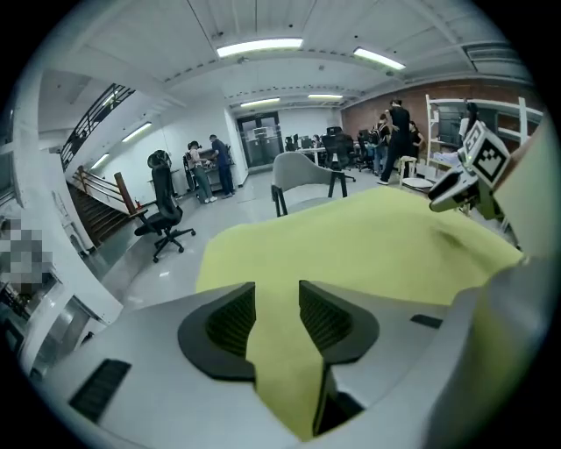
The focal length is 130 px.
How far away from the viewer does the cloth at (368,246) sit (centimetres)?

About 20.4 cm from the camera.

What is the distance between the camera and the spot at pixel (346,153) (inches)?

I'd estimate 88.8 in.

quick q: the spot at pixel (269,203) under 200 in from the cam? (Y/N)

Y

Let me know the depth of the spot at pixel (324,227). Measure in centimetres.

The depth is 27.2 cm.

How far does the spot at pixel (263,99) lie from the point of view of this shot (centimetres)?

That's 310.6 cm.

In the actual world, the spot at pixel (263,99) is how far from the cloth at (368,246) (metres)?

That's roughly 4.710 m.

